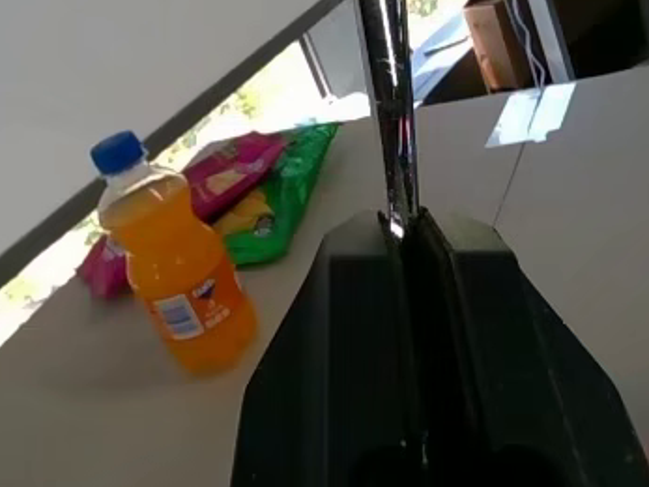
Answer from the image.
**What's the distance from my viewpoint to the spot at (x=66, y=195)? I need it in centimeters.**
82.6 centimeters

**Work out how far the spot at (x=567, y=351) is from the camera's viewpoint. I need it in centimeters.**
6.9 centimeters

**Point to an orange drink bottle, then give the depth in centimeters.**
(x=174, y=280), 46.1 centimeters

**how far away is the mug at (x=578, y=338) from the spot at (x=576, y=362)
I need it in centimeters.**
Not in view

